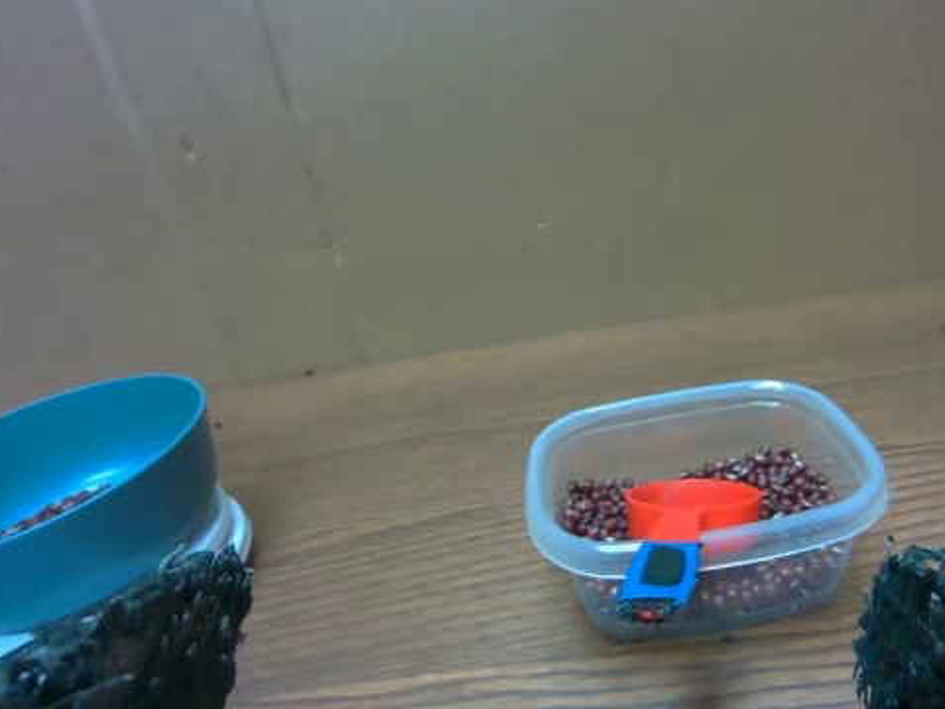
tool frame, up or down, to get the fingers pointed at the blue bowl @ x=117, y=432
down
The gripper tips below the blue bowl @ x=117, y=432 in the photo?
yes
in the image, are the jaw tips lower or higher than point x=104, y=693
higher
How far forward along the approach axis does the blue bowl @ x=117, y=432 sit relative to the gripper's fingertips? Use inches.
11.1
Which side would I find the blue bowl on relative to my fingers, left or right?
left
